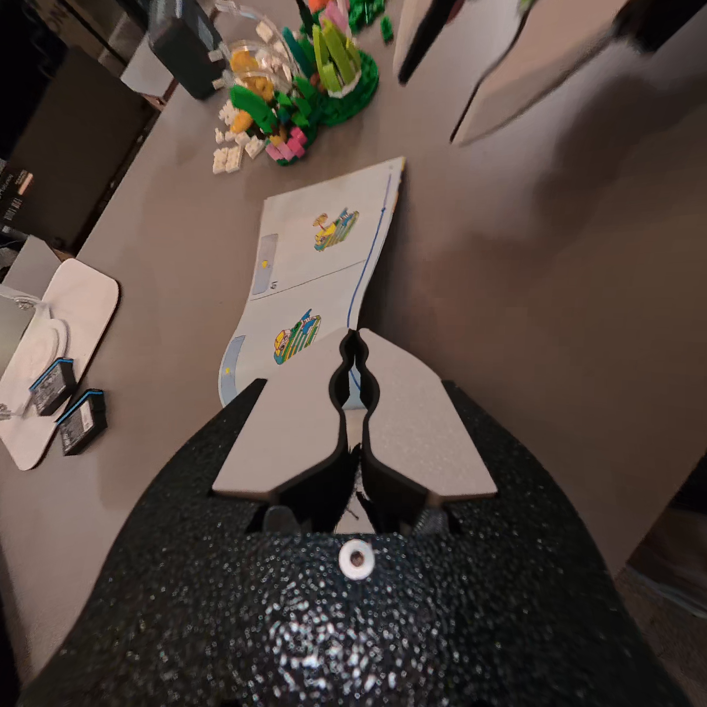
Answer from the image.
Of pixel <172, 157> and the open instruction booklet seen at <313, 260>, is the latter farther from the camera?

No.

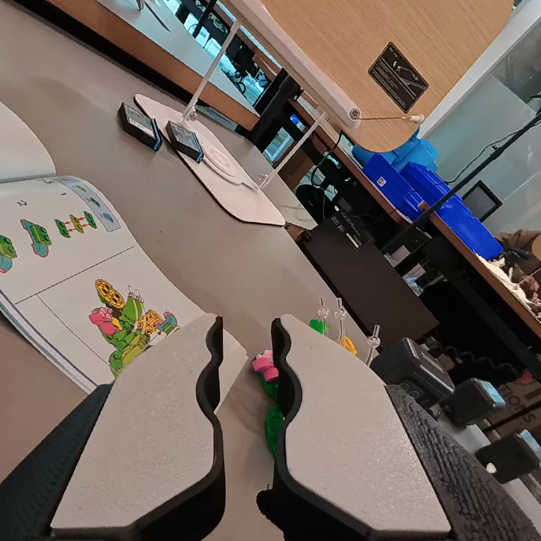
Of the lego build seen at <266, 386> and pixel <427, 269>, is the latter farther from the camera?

Yes.

